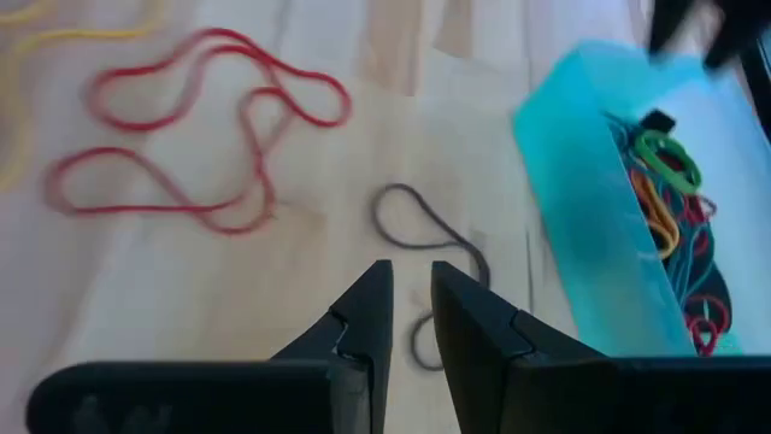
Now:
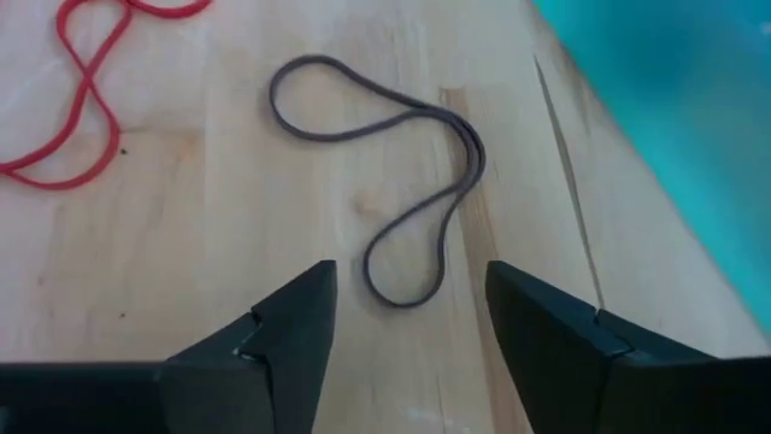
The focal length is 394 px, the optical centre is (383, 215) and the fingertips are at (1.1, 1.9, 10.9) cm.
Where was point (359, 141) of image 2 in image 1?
[421, 252]
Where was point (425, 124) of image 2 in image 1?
[461, 252]
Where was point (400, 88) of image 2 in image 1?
[450, 224]
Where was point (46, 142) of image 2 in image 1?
[228, 198]
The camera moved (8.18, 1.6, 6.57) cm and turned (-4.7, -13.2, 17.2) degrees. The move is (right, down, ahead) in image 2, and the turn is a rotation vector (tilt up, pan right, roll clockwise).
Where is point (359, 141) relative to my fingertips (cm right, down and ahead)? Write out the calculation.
Same point in image 1: (421, 252)
Lens distortion: small
With the camera's turn undone = (421, 252) rotated by (4.7, 13.2, -17.2) degrees = (520, 193)
Shift in x = 520 - 359 = 161 px
Pixels from centre = 520 - 383 = 137 px
Depth = (focal length · move right - pixels from centre · move ahead) / shift = (394 · 8.18 - 137 · 6.57) / 161 = (3222.92 - 900.09) / 161 = 2322.83 / 161 = 14.4 cm
Right of the camera = (x - centre x) · depth / focal length = (359 - 383) · 14.4 / 394 = -0.9 cm
Down from the camera = (y - centre y) · depth / focal length = (141 - 215) · 14.4 / 394 = -2.7 cm
Offset = (right, down, depth) - fingertips = (-0.9, -2.7, 14.4) - (1.1, 1.9, 10.9) = (-2.0, -4.6, 3.5) cm
Would closing now pinch that exact spot? no
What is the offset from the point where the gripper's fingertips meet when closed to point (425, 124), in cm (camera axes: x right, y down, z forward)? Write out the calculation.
Same point in image 1: (461, 252)
Lens distortion: small
With the camera's turn undone = (461, 252) rotated by (4.7, 13.2, -17.2) degrees = (563, 181)
Shift in x = 563 - 425 = 138 px
Pixels from centre = 563 - 383 = 180 px
Depth = (focal length · move right - pixels from centre · move ahead) / shift = (394 · 8.18 - 180 · 6.57) / 138 = (3222.92 - 1182.6) / 138 = 2040.32 / 138 = 14.8 cm
Right of the camera = (x - centre x) · depth / focal length = (425 - 383) · 14.8 / 394 = 1.6 cm
Down from the camera = (y - centre y) · depth / focal length = (124 - 215) · 14.8 / 394 = -3.4 cm
Offset = (right, down, depth) - fingertips = (1.6, -3.4, 14.8) - (1.1, 1.9, 10.9) = (0.5, -5.3, 3.9) cm
Would closing now pinch that exact spot? no
